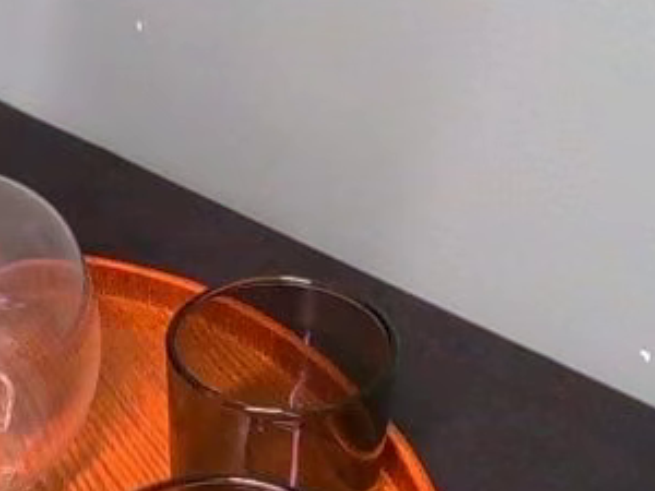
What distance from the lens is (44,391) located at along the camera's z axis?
0.245 m

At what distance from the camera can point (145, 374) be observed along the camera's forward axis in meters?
0.325

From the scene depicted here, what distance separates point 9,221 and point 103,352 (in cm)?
8.7

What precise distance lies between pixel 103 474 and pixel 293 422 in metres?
0.090

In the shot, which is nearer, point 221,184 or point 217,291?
point 217,291

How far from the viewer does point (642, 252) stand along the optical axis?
33.4 cm

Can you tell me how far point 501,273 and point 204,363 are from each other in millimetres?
156

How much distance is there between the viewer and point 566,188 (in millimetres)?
346

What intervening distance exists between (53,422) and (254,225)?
0.702ft

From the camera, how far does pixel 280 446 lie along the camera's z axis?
23.0 centimetres

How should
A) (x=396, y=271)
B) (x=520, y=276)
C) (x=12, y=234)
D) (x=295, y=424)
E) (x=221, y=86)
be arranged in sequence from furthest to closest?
(x=221, y=86), (x=396, y=271), (x=520, y=276), (x=12, y=234), (x=295, y=424)

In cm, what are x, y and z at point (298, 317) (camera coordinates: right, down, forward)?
(-1.0, 2.3, 27.6)

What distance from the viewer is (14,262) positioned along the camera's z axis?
0.250 metres

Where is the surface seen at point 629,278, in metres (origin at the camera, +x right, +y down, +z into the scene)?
(0.111, 0.013, 0.340)

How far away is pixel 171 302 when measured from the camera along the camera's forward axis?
1.172ft

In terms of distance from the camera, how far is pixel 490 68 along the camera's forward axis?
13.83 inches

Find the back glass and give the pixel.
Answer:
[282,385]

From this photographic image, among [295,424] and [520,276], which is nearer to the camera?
[295,424]
